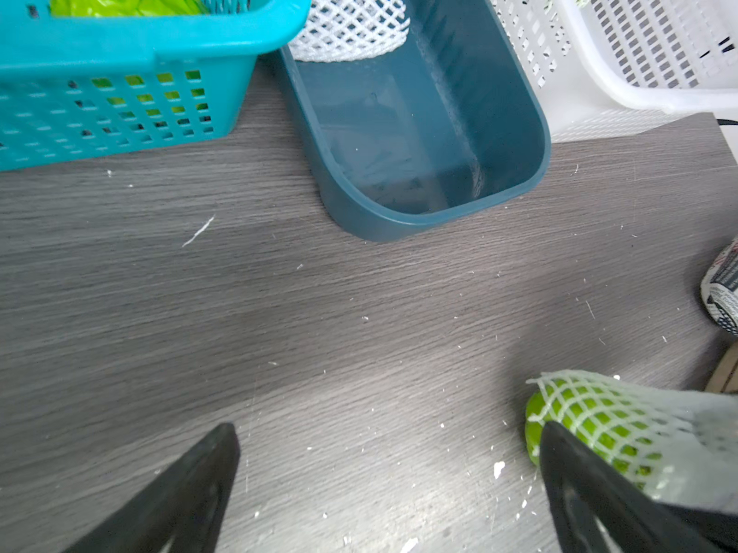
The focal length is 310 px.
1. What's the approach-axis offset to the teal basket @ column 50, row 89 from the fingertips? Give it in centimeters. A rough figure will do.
7cm
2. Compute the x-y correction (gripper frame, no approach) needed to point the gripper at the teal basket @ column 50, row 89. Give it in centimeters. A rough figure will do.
12cm to the left / 9cm up
